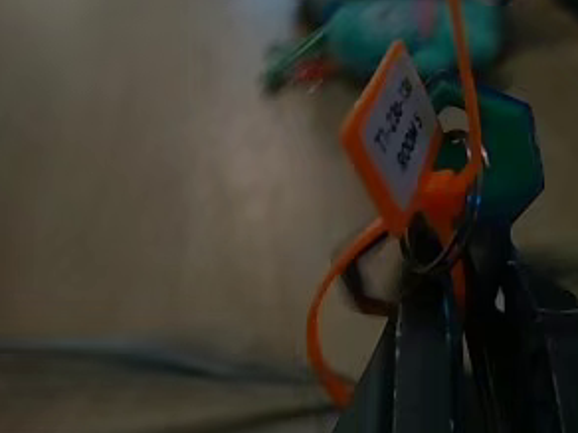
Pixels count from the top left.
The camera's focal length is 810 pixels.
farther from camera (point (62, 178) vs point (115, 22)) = point (115, 22)
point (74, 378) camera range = 11.5 inches
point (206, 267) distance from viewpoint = 13.2 inches
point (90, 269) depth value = 13.6 inches
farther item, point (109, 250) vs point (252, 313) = point (109, 250)
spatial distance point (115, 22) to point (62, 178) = 7.4 inches
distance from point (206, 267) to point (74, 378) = 2.6 inches
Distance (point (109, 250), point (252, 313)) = 3.1 inches
